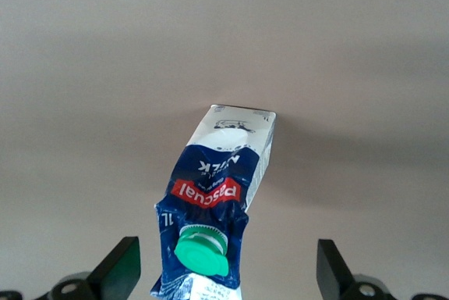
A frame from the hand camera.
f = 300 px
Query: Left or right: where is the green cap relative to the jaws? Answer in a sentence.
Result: It's left for the green cap.
